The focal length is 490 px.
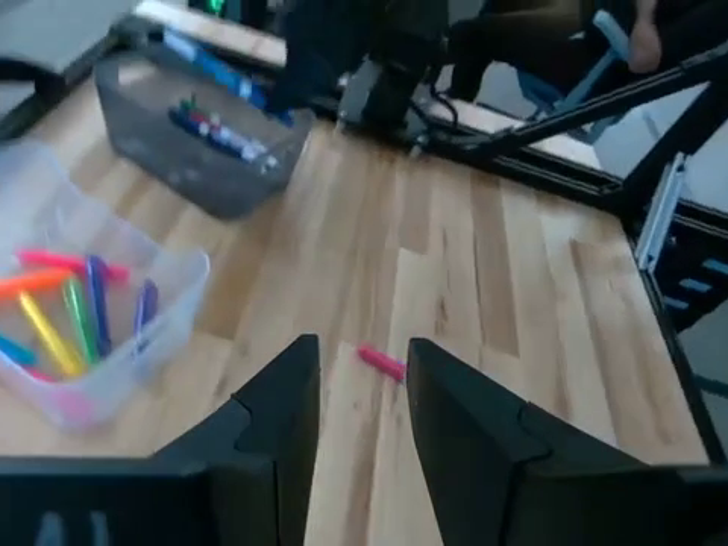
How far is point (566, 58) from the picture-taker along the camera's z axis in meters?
2.068

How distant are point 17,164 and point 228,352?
0.287m

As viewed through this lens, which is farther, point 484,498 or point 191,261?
point 191,261

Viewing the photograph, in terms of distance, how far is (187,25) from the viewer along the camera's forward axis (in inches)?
28.09

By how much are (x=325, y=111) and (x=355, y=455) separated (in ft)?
1.523

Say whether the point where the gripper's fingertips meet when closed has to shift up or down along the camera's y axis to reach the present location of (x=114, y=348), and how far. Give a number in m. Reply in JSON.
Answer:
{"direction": "down", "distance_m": 0.037}

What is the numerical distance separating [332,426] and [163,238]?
0.234 metres

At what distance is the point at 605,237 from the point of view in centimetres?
67.9

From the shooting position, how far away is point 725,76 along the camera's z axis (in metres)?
0.577

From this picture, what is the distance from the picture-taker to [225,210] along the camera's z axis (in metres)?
0.485

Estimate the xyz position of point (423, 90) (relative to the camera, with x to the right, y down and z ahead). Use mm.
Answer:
(82, -254, 691)

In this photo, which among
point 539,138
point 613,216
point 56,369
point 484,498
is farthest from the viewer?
point 613,216

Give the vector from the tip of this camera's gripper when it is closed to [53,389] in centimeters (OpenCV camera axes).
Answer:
(-17.6, 4.5, 15.2)

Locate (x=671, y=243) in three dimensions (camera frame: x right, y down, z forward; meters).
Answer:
(0.445, -0.043, 0.744)

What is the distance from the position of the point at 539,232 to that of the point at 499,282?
129 mm

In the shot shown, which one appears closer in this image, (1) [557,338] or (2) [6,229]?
(2) [6,229]

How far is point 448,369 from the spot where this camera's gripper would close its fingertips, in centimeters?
2.4

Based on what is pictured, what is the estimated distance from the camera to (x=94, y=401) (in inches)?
11.89

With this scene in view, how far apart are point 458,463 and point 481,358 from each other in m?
0.408

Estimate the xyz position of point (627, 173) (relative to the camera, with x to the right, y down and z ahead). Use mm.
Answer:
(366, -139, 712)

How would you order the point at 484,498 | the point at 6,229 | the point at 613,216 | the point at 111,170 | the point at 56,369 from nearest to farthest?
the point at 484,498 < the point at 56,369 < the point at 6,229 < the point at 111,170 < the point at 613,216

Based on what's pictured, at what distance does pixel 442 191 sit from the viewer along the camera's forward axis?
634mm

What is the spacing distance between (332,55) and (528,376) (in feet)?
1.092

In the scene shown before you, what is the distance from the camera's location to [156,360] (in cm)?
34.9

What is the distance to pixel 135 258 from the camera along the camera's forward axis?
42.3 centimetres

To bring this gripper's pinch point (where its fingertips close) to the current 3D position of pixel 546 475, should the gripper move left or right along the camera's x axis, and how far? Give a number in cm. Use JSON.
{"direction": "right", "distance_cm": 1.9}

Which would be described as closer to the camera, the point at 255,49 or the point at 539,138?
the point at 539,138
